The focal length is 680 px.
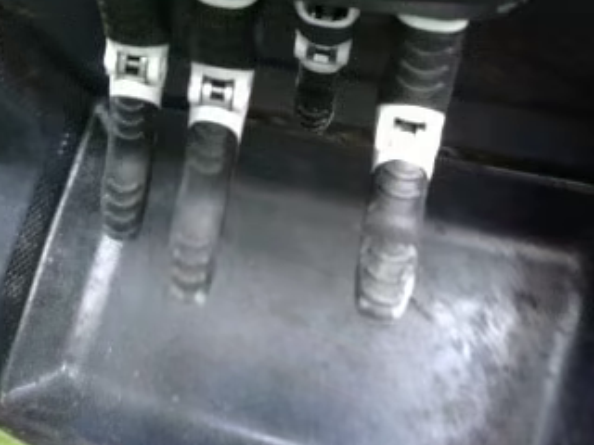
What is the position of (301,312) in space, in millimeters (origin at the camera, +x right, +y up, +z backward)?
(2, -44, -334)

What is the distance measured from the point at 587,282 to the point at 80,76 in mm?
261

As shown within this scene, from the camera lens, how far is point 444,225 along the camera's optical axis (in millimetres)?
330

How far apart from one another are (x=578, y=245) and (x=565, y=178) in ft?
0.113

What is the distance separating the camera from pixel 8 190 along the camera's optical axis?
0.986 ft

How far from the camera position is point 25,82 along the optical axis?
0.936 ft

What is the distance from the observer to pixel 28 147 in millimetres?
304

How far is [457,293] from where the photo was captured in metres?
0.325

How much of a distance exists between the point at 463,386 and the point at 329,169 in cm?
12.4

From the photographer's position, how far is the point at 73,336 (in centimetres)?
32.6

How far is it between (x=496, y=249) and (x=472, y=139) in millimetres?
60

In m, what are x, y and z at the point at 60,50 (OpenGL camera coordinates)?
(-0.107, 0.076, -0.287)

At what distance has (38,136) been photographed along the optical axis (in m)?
0.307

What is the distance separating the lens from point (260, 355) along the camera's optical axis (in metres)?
0.332

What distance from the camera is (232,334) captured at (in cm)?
33.4

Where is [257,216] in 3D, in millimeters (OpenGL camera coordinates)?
(-20, 3, -342)

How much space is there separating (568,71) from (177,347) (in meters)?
0.222

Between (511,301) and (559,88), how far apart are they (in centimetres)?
12.3
